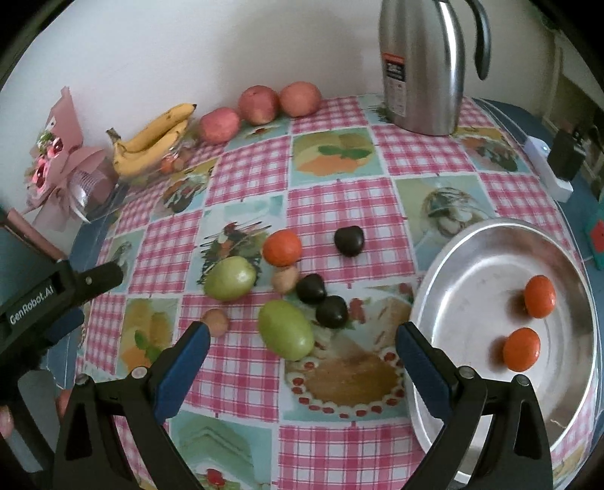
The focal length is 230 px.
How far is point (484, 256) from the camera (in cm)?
16.6
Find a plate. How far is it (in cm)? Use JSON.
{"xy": [468, 305], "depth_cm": 16.0}
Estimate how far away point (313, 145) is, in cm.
29.8
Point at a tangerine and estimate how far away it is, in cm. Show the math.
Pixel: (282, 249)
Endpoints: (264, 258), (300, 240)
Apparent span = √((300 - 264)² + (258 - 240)²) = 40 px
Real span ≈ 3.6 cm
Depth = focal length × real span / apparent span = 230 × 3.6 / 40 = 20.7 cm
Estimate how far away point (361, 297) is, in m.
0.192
